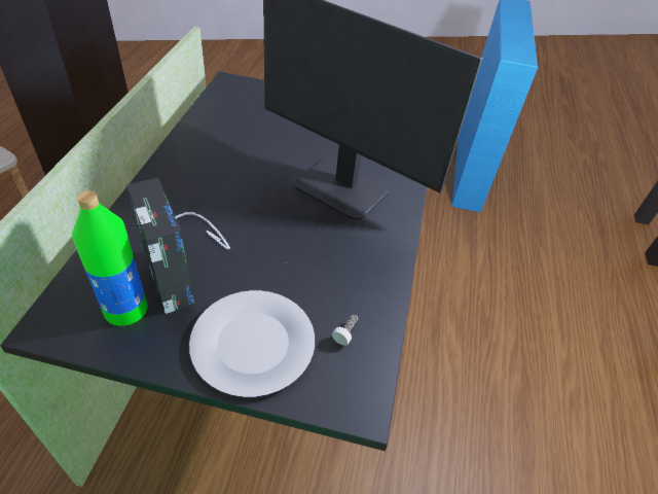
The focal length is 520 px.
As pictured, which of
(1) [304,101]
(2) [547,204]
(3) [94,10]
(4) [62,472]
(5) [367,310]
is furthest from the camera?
(2) [547,204]

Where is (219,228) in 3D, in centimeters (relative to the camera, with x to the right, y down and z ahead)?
(-26.9, -4.4, 126.6)

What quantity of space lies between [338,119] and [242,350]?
0.603m

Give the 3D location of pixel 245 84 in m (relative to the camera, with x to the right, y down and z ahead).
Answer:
(-0.283, -0.547, 1.740)

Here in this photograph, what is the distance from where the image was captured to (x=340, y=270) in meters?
1.205

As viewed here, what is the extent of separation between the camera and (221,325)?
1067mm

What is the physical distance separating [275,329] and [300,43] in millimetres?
661

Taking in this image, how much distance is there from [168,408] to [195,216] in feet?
2.741

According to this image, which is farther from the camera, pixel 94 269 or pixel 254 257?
pixel 254 257

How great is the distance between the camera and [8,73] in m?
2.031

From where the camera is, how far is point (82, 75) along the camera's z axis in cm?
206.2

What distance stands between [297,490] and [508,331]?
41.59 inches

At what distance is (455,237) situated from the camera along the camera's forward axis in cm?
248.0

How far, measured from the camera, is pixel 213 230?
4.142ft

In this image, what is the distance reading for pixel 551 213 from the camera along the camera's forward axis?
2655mm

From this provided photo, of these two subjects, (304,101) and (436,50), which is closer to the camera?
(436,50)

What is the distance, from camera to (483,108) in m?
2.240
